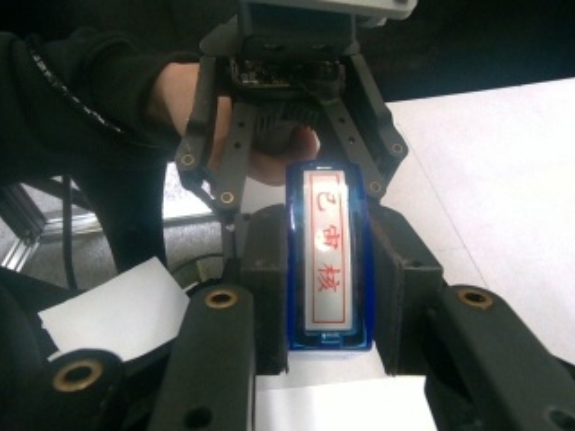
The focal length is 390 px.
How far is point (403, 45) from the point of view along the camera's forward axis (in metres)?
1.10

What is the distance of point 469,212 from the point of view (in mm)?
348

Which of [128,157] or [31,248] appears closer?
[128,157]

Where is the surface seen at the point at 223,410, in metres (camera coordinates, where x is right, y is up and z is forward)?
(-0.008, -0.024, 0.048)

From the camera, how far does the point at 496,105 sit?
46.6cm

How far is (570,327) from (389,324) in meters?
0.25

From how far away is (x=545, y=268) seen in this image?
29.7 centimetres

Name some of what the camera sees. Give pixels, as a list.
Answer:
- clear blue stamp (327, 270)

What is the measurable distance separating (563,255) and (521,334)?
0.30 meters

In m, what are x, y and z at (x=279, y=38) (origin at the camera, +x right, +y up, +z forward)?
(-0.003, 0.065, 0.142)

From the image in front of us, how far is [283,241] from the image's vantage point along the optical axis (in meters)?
0.09

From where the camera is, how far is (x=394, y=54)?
1123mm

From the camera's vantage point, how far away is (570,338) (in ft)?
0.84

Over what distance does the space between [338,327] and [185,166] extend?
0.10 meters

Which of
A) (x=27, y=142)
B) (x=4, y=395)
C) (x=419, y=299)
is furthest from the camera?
(x=27, y=142)

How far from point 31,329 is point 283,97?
0.817 feet

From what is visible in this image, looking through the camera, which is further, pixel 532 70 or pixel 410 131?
pixel 532 70

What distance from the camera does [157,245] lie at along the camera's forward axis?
487mm
